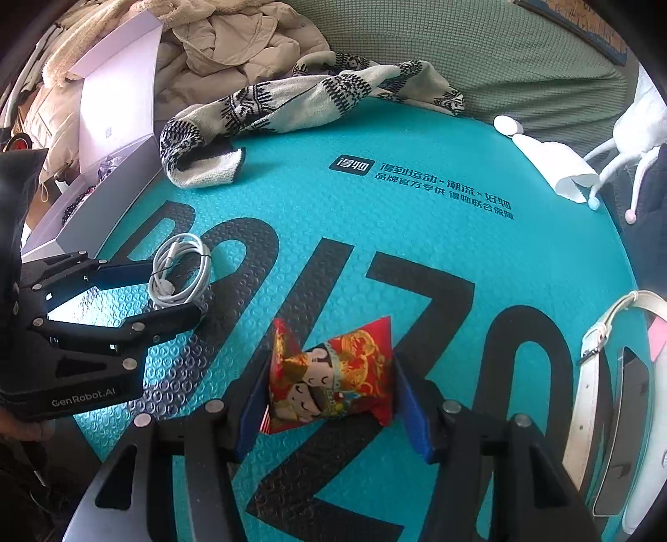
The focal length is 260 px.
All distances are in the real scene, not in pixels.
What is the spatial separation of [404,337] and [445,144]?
0.279 metres

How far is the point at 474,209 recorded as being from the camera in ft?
0.649

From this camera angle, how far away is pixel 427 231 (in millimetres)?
183

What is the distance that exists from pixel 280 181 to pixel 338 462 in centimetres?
23.4

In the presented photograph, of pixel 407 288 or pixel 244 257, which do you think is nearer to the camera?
pixel 407 288

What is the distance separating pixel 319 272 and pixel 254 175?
0.150 m

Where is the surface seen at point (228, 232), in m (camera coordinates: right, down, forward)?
(-0.085, -0.046, 0.196)

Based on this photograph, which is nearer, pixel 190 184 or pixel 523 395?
pixel 523 395

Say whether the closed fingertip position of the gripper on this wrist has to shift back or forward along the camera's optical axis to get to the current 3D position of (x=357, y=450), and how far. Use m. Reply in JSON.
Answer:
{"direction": "back", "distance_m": 0.023}

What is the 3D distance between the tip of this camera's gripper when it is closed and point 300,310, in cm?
3.8

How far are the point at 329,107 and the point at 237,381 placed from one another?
329mm

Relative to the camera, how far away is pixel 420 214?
19.4 cm

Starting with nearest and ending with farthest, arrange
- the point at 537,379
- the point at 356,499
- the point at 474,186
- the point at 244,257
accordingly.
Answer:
the point at 356,499
the point at 537,379
the point at 244,257
the point at 474,186

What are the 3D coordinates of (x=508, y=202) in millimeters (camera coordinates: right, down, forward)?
(182, -87, 206)

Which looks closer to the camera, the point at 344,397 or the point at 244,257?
the point at 344,397

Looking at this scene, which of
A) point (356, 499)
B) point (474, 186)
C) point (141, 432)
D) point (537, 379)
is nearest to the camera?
point (141, 432)

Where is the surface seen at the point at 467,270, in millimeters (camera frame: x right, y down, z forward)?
(95, -12, 161)

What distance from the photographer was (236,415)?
2.87 inches

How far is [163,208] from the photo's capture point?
23.1cm

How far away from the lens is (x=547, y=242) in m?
0.176

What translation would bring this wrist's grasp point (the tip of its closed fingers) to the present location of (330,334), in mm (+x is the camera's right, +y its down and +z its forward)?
(-1, -11, 14)

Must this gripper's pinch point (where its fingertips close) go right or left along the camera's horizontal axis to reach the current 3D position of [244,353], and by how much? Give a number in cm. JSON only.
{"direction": "left", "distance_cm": 5.2}

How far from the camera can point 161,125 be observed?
0.337 meters

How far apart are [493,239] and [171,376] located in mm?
255

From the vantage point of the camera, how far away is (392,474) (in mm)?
98

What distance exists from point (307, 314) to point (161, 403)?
0.358ft

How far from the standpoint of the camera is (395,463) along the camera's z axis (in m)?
0.101
